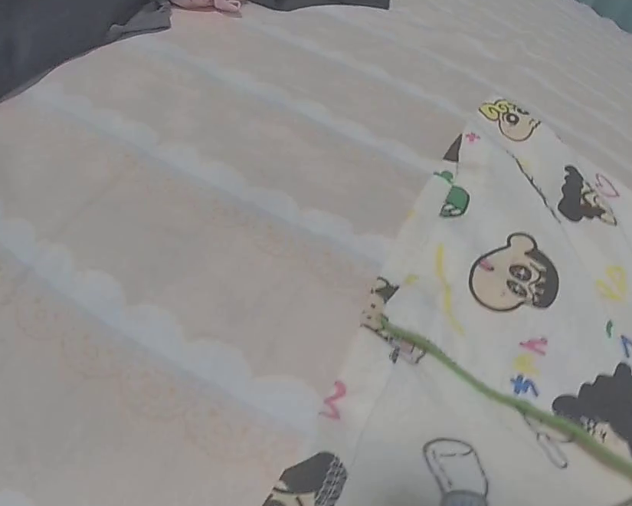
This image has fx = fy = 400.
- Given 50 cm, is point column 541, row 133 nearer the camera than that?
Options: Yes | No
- Yes
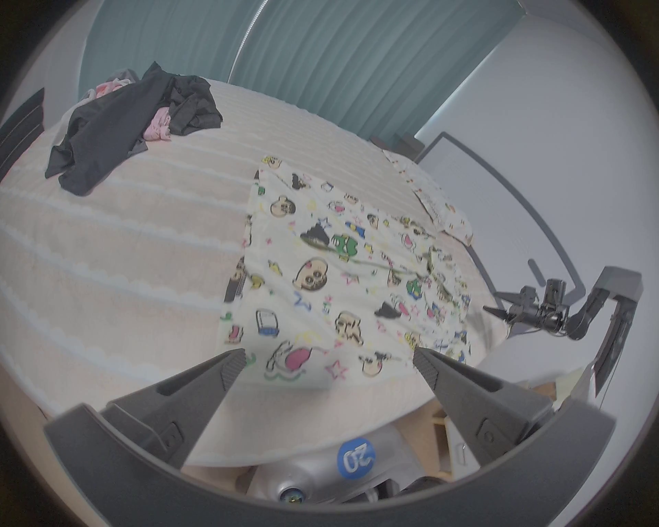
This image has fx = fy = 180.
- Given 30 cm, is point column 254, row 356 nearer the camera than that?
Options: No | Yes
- Yes
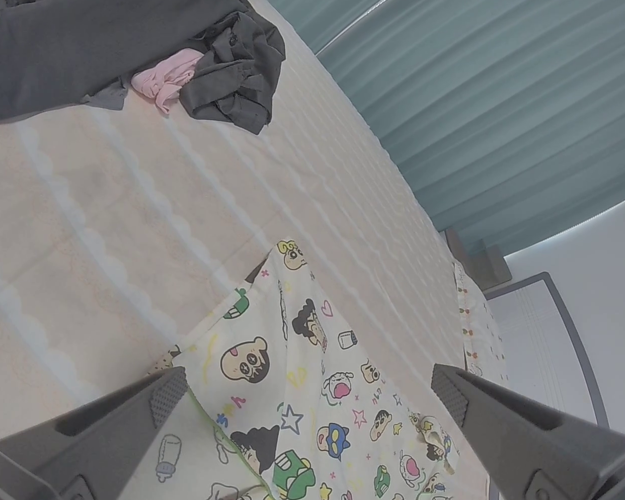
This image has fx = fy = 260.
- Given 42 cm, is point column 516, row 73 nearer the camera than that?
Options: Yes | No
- No
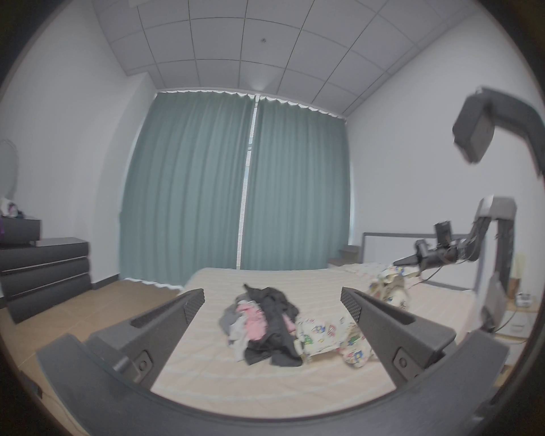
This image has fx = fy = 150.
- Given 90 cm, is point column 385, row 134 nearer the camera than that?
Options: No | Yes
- No
